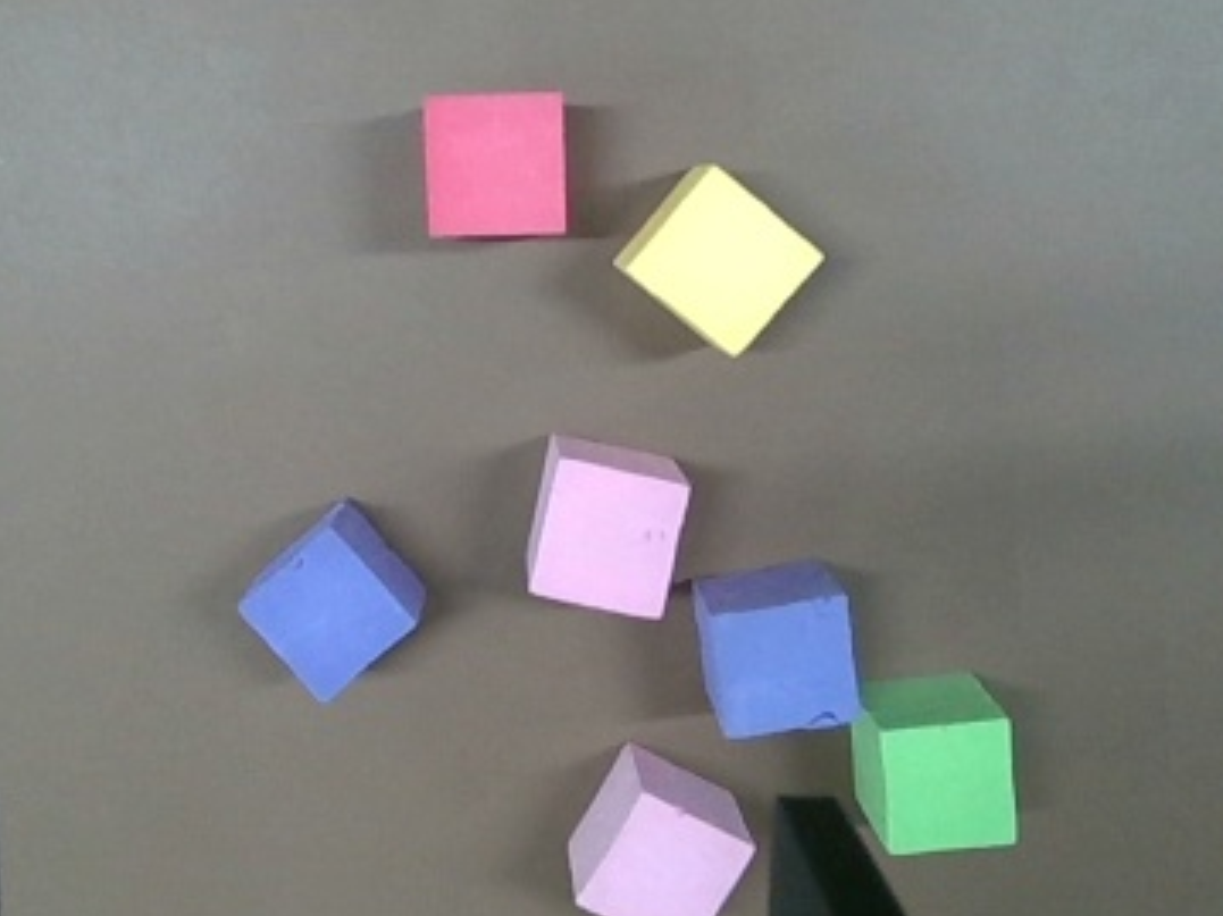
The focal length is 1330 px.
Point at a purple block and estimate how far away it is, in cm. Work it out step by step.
Location: (666, 842)
Opposite edges: (586, 815), (732, 888)
Span in the image = sqrt((732 - 586)^2 + (888 - 815)^2) = 163 px
Real span: about 7.6 cm
Depth = focal length * real span / span in the image = 1330 * 7.6 / 163 = 62.0 cm
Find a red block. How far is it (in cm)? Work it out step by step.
Location: (492, 144)
Opposite edges: (493, 93), (497, 236)
Span in the image = sqrt((497 - 493)^2 + (236 - 93)^2) = 143 px
Real span: about 6.1 cm
Depth = focal length * real span / span in the image = 1330 * 6.1 / 143 = 56.7 cm
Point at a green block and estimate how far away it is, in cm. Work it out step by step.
Location: (928, 740)
Opposite edges: (926, 680), (941, 850)
Span in the image = sqrt((941 - 926)^2 + (850 - 680)^2) = 171 px
Real span: about 7.7 cm
Depth = focal length * real span / span in the image = 1330 * 7.7 / 171 = 59.9 cm
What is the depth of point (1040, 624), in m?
0.648
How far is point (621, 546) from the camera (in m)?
0.586
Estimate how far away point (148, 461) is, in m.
0.647
